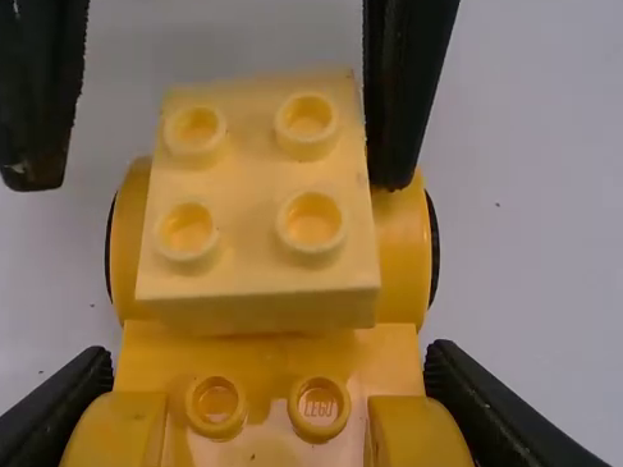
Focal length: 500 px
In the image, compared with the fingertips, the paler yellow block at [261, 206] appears higher.
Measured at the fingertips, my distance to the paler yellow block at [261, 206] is 1.6in.
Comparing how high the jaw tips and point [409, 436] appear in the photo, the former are higher.
